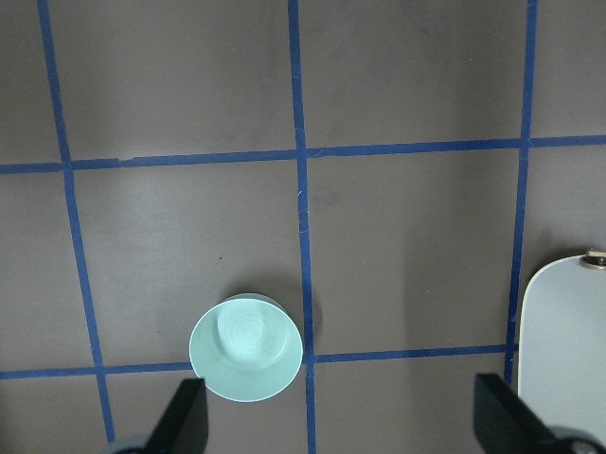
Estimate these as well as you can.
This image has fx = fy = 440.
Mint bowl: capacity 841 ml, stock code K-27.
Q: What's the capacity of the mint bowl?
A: The mint bowl's capacity is 841 ml.
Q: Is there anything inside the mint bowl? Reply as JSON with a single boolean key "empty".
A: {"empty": true}
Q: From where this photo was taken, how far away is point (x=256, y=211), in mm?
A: about 472 mm
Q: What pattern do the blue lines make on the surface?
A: They cross to form a grid of large rectangles.
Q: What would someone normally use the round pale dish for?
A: It's normally used for holding or serving food.
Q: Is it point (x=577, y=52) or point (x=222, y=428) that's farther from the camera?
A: point (x=222, y=428)
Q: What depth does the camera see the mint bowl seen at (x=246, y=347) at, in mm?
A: about 507 mm
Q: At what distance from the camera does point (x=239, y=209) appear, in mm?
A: about 471 mm
